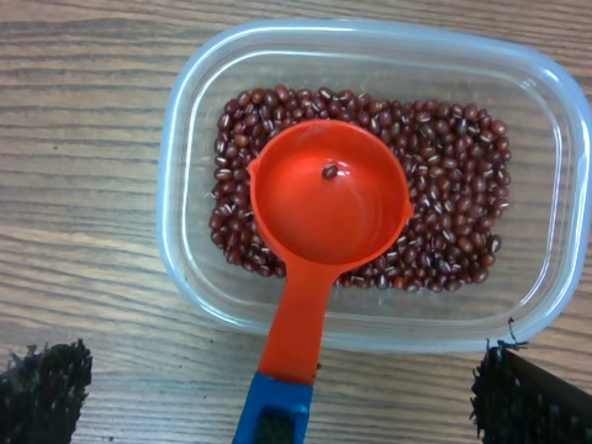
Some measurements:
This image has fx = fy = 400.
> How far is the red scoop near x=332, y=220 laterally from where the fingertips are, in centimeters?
Right 1.9 cm.
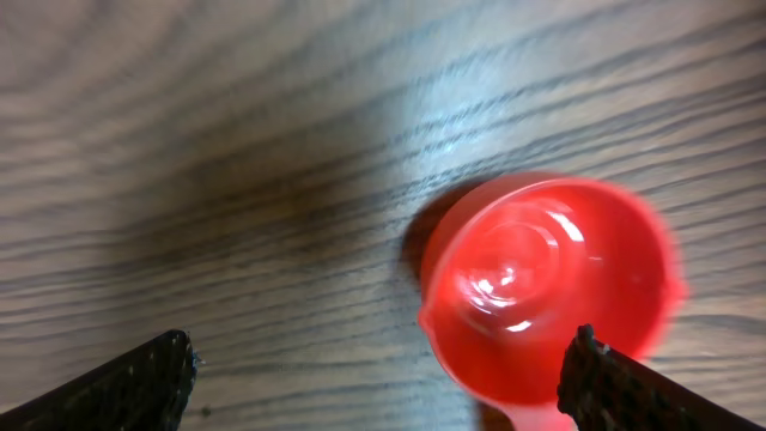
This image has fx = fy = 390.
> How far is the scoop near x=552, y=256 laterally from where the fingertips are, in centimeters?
Right 5.4 cm.
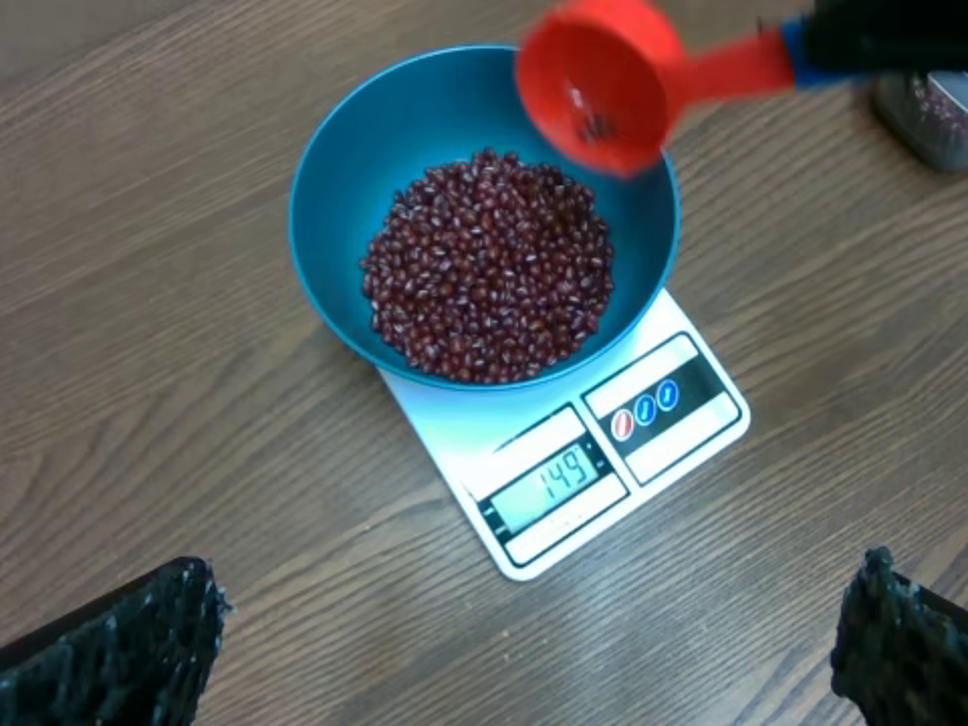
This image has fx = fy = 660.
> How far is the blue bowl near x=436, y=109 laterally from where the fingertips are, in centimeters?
Left 5.2 cm.
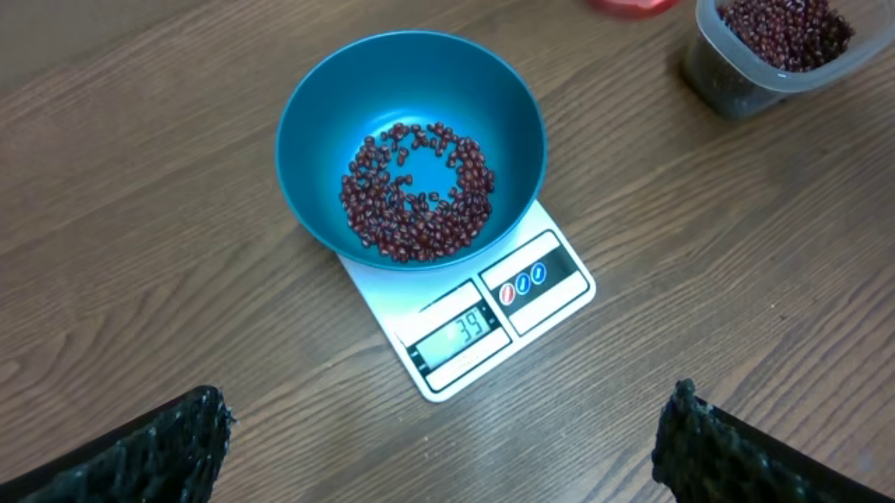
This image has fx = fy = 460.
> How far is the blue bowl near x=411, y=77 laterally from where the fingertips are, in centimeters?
Left 2.8 cm.
